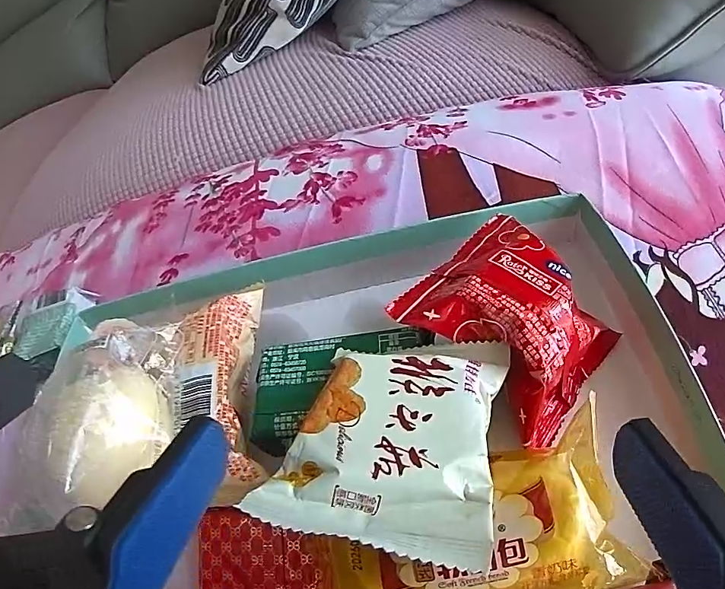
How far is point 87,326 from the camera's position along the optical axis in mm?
246

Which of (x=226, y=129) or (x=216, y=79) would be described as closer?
(x=226, y=129)

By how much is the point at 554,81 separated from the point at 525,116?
10.9 centimetres

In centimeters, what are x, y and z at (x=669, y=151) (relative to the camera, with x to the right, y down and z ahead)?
(20.1, -9.6, 25.2)

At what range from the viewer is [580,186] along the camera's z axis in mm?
251

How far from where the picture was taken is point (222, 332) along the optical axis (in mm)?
189

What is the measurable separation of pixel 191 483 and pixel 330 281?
15.3 cm

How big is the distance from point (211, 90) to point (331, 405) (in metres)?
0.424

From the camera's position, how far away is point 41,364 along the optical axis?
240 millimetres

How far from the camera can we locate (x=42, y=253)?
1.163ft

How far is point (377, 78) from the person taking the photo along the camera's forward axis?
0.389 m

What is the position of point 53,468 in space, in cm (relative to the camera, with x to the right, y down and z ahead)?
(-10.6, 5.8, 12.6)

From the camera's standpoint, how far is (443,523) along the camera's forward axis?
109 mm

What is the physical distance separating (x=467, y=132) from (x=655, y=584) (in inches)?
11.23

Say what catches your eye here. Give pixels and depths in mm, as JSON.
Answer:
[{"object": "box", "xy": [636, 312], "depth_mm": 174}]

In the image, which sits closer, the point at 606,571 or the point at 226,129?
the point at 606,571

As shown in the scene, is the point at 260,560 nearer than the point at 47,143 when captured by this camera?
Yes

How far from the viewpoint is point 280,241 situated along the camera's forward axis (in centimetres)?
27.7
